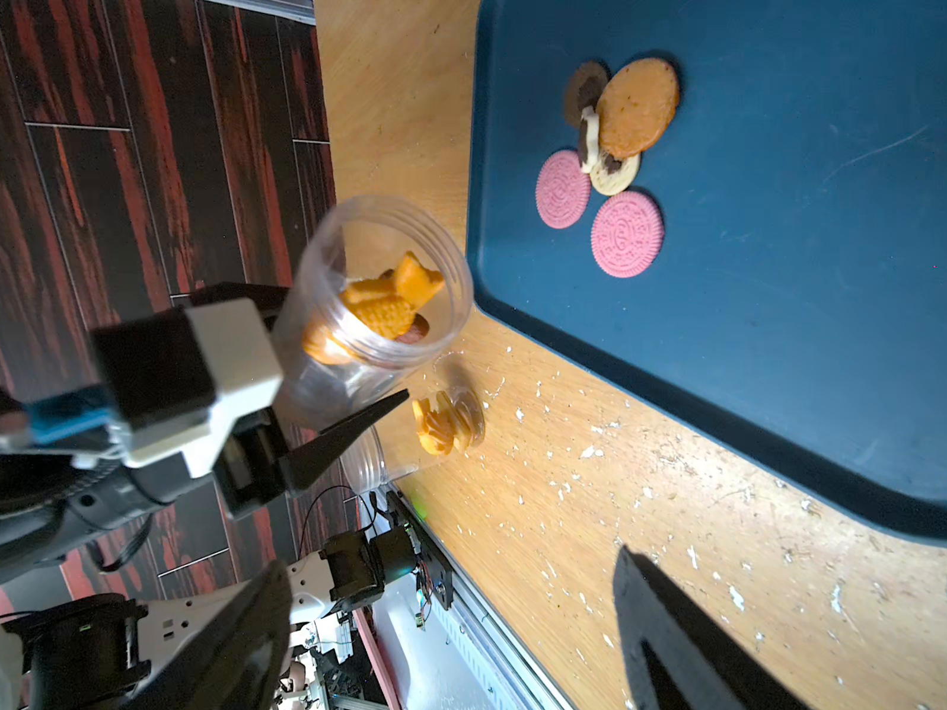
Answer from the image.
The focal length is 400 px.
Prompt: How far would the fingers have to move in a straight line to touch the brown cookie at (589,80) (centimeters)? Roughly is fine.
Response: Close to 24 cm.

Prompt: Should you shift left or right to be lined up with the dark blue plastic tray at (810,327)?
Response: It's right for the dark blue plastic tray at (810,327).

Prompt: What up/down adjustment of the end effector, in its own frame, centers it on the orange cookie at (637,105) (centimeters)? Roughly is fine.
Response: Looks like 10 cm up.

Prompt: The gripper must shift which way to line up with the orange cookie at (637,105), left or right?
Response: I'm going with right.

Prompt: Would the dark blue plastic tray at (810,327) remain out ahead of the end effector after it moves 5 cm forward?
Response: Yes.

Prompt: how far ahead of the gripper tips is the orange cookie at (637,105) along its axis
Measure in centimeters. Roughly is fine.
Response: Approx. 16 cm.

